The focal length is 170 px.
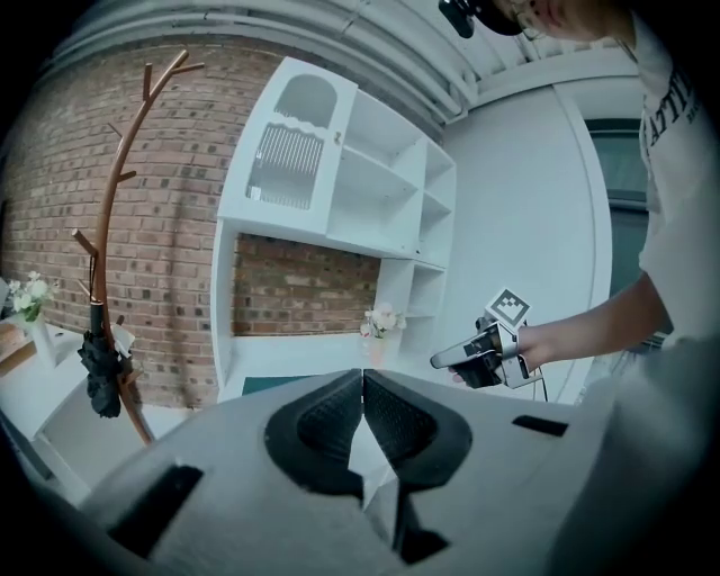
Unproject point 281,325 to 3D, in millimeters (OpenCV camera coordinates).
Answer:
(-381, 185, 775)

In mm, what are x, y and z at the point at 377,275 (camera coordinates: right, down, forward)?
(105, -77, 1017)

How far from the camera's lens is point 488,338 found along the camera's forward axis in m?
0.234

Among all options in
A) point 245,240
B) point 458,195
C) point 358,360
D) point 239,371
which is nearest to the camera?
point 239,371

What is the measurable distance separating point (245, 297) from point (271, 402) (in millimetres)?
766

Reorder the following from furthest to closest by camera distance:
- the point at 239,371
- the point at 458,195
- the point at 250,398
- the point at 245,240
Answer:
1. the point at 458,195
2. the point at 245,240
3. the point at 239,371
4. the point at 250,398

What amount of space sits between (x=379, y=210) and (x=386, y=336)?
64.6 centimetres

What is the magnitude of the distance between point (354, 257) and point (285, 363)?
0.627 metres

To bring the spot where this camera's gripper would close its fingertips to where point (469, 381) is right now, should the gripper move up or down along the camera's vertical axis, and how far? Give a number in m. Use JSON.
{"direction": "down", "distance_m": 0.126}

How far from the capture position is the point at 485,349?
23.1 centimetres

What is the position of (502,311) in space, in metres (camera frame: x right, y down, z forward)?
(0.230, 0.038, 0.226)

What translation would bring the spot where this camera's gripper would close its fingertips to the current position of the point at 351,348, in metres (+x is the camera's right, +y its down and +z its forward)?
(-0.052, 0.265, 0.753)

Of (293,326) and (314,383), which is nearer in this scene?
(314,383)

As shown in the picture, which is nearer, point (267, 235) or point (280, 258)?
point (267, 235)

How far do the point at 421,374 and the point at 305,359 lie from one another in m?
0.530

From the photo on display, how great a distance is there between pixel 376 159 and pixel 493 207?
31.45 inches

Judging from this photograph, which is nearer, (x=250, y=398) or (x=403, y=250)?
(x=250, y=398)

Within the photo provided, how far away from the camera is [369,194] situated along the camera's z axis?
79.5 cm

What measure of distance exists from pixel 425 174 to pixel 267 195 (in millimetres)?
1000

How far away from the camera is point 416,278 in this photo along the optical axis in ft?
3.368

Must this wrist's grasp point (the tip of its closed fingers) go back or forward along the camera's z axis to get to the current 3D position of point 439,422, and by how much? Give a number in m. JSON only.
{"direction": "back", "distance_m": 0.060}

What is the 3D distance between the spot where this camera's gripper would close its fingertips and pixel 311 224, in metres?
0.446

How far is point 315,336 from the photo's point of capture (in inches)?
30.97

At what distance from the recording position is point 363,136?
70.5 centimetres

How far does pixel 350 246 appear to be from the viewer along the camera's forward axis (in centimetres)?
65.9

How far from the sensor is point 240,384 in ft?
1.503

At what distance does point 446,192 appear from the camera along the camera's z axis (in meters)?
0.852
